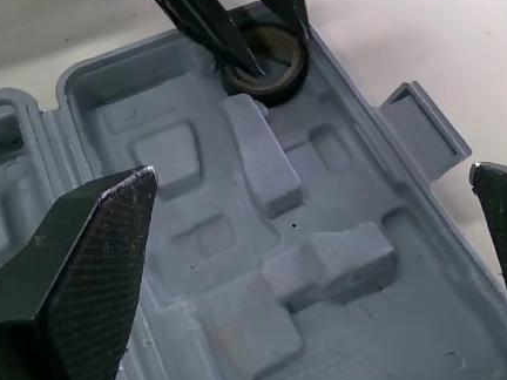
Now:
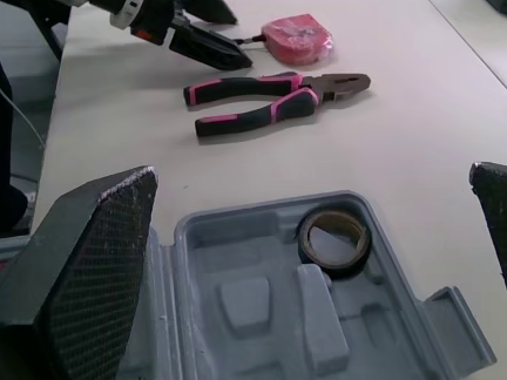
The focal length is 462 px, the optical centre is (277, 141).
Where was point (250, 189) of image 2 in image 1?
[150, 24]
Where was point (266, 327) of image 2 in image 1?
[199, 179]
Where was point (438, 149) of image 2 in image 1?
out of view
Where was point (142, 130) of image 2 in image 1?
out of view
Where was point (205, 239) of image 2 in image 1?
[104, 95]
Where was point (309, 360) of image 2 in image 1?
[256, 204]
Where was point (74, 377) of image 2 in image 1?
on the gripper
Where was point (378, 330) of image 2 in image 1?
[332, 152]
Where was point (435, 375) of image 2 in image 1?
[404, 186]
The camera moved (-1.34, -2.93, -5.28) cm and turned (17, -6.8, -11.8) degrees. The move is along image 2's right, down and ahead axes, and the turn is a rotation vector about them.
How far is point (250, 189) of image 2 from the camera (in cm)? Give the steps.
In image 1: (150, 24)
Lens distortion: small
Corrected for the turn = (150, 24) rotated by (-17, 6.8, 11.8) degrees = (222, 147)
Disparity in y = 147 - 189 = -42 px
Pixels from centre = 147 - 141 = 6 px
Depth = (focal length · move down - pixels from centre · move ahead) / disparity = (462 · (-2.93) - 6 · (-5.28)) / (-42) = (-1353.66 - (-31.68)) / (-42) = -1321.98 / (-42) = 31.5 cm
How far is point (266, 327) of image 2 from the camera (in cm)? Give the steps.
In image 1: (199, 179)
Lens distortion: small
Corrected for the turn = (199, 179) rotated by (-17, 6.8, 11.8) degrees = (230, 310)
Disparity in x = 230 - 266 = -36 px
Pixels from centre = 230 - 277 = -47 px
Depth = (focal length · move right - pixels from centre · move ahead) / disparity = (462 · (-1.34) - (-47) · (-5.28)) / (-36) = (-619.08 - 248.16) / (-36) = -867.24 / (-36) = 24.1 cm
